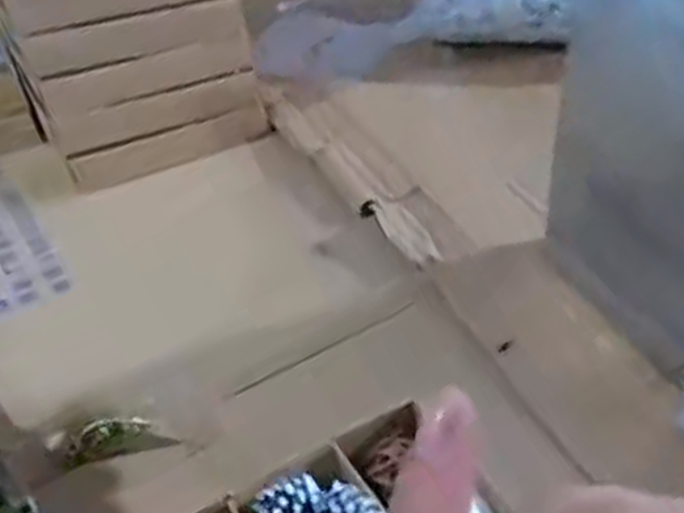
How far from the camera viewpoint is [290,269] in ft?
2.79

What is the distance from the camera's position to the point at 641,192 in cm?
67.3

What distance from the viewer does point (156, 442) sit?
0.73 meters

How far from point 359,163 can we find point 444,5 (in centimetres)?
27.3

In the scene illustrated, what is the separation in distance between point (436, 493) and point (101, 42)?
0.81 metres

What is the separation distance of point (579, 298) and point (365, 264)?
0.20 metres

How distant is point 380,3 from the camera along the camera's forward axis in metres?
1.30

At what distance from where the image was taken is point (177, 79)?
3.138 feet

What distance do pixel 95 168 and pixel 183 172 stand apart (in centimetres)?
10.5

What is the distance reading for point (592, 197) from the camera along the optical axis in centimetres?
71.2

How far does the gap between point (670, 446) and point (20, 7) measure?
2.197 ft

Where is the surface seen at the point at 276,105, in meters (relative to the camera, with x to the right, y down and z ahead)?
(-0.067, -0.162, 1.054)

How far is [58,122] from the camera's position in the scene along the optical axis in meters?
0.95

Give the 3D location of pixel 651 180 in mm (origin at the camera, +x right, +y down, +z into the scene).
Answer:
(226, -56, 661)

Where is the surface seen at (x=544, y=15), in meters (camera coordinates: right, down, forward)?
(0.230, -0.274, 1.059)

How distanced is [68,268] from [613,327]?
0.50 m

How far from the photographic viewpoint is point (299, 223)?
0.90 meters

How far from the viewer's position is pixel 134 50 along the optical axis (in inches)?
36.72
